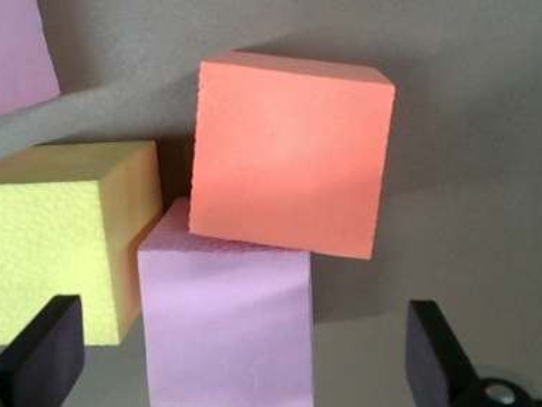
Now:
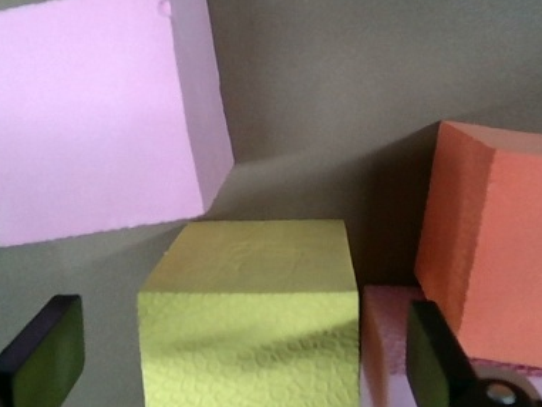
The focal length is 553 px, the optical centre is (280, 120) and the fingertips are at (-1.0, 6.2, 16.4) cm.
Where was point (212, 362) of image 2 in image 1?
out of view
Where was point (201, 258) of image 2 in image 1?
[8, 166]
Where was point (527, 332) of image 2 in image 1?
[242, 213]
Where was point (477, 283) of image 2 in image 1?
[198, 174]
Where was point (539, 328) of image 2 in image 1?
[252, 209]
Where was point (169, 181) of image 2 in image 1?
out of view
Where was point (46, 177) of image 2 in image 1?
out of view
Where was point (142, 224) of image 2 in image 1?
out of view
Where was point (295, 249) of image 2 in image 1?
[88, 159]
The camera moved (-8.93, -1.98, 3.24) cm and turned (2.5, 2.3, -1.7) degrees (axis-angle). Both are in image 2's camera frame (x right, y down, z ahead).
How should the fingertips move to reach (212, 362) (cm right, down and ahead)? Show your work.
Same point in image 1: out of view, so can't triangulate
Depth ~ 15.2 cm
Right of the camera = (x - centre x) * depth / focal length = (212 - 280) * 15.2 / 553 = -1.9 cm
Down from the camera = (y - centre y) * depth / focal length = (362 - 120) * 15.2 / 553 = 6.7 cm
From the fingertips = (right, down, depth) - fingertips = (-1.9, 6.7, 15.2) - (-1.0, 6.2, 16.4) = (-0.9, 0.5, -1.2) cm
Would the fingertips close on that exact spot? yes
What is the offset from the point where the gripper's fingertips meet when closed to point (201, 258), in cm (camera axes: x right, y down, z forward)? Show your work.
Same point in image 1: (8, 166)
Lens distortion: small
Corrected for the turn = (8, 166) rotated by (-2.5, -2.3, 1.7) degrees = (-23, 183)
Parallax in x = -23 - 201 = -224 px
Pixels from centre = -23 - 280 = -303 px
Depth = (focal length * move right - pixels from centre * move ahead) / parallax = (553 * (-8.93) - (-303) * 3.24) / (-224) = (-4938.29 - (-981.72)) / (-224) = -3956.57 / (-224) = 17.7 cm
Right of the camera = (x - centre x) * depth / focal length = (201 - 280) * 17.7 / 553 = -2.5 cm
Down from the camera = (y - centre y) * depth / focal length = (258 - 120) * 17.7 / 553 = 4.4 cm
From the fingertips = (right, down, depth) - fingertips = (-2.5, 4.4, 17.7) - (-1.0, 6.2, 16.4) = (-1.5, -1.8, 1.3) cm
Would the fingertips close on that exact spot? maybe
